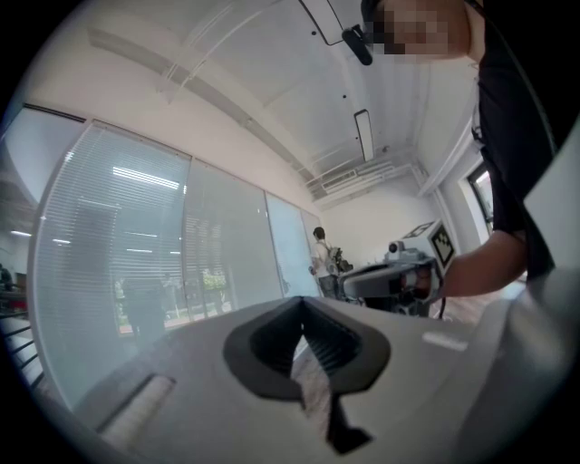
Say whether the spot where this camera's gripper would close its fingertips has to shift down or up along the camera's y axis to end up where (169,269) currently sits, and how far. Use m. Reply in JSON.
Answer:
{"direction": "down", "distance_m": 0.213}

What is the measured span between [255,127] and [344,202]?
264.4 cm

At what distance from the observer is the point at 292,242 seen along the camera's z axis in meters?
2.08

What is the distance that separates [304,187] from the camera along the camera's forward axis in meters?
3.47

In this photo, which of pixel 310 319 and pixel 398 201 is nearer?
pixel 310 319

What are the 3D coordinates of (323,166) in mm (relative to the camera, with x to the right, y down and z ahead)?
(727, -1561, 3216)

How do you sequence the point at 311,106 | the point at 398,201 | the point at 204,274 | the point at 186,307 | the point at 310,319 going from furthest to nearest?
1. the point at 398,201
2. the point at 311,106
3. the point at 204,274
4. the point at 186,307
5. the point at 310,319

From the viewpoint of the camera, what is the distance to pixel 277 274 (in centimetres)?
154.9

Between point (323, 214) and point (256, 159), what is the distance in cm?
226.5

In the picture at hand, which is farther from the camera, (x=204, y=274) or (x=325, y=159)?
(x=325, y=159)

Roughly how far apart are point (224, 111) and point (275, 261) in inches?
96.32

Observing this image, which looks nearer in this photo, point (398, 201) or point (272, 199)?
point (272, 199)

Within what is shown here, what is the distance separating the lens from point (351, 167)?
3.32 meters

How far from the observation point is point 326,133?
7.807 ft

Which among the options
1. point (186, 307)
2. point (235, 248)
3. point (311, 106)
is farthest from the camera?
point (311, 106)

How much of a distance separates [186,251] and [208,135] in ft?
4.60

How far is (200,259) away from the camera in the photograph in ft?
2.94

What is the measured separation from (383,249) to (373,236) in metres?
0.38

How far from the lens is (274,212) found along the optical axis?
6.414 ft

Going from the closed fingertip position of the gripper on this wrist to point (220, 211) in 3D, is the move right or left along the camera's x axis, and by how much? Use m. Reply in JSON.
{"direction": "left", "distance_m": 0.705}

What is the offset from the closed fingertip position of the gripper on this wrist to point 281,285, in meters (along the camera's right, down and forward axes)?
(-0.165, 0.608, 1.420)

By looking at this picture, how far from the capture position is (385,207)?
112.10 inches

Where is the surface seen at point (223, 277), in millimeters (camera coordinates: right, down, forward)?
(-577, 398, 999)

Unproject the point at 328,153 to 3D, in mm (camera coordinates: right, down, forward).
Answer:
(768, -1718, 2861)

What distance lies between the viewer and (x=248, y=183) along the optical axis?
1.69 m

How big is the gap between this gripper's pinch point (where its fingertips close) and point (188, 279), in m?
1.03

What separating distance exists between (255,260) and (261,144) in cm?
216.8
